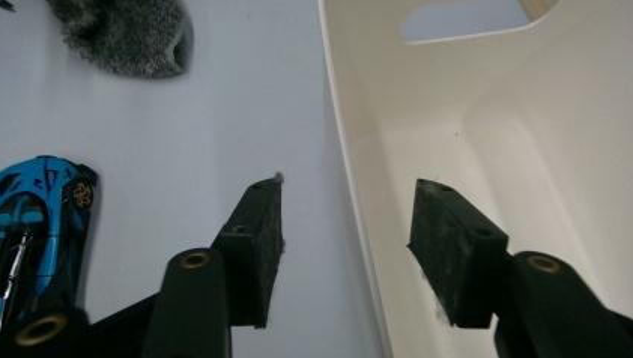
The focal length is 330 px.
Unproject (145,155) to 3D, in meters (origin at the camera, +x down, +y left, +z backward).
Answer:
(-0.018, 0.134, -0.254)

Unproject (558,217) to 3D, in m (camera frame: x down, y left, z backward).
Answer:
(0.028, -0.174, -0.233)

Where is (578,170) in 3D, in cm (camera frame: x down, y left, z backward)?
(-0.6, -18.3, -22.8)

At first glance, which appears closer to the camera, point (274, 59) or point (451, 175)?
point (451, 175)

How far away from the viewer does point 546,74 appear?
8.94 inches

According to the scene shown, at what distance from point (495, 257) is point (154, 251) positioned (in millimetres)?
223

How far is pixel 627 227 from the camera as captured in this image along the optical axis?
0.21 meters

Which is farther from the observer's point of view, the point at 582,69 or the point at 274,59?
the point at 274,59

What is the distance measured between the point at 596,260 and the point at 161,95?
1.138ft

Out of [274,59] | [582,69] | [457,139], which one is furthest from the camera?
[274,59]

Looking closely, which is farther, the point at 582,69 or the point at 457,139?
the point at 457,139

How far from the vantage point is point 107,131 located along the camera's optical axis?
26.1 cm

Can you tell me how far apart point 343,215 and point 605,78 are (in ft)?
0.60

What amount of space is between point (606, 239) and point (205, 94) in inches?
12.30

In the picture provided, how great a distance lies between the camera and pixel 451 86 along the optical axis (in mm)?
242

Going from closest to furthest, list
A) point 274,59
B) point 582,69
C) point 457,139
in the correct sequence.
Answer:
point 582,69, point 457,139, point 274,59

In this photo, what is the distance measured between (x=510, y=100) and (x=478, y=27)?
90mm

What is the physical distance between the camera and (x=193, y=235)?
23.3 centimetres

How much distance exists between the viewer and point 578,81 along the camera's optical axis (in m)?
0.21

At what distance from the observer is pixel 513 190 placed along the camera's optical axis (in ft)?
0.79

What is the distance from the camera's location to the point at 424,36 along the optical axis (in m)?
0.29

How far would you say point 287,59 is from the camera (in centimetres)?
28.5

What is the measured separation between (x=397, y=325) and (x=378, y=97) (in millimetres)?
158
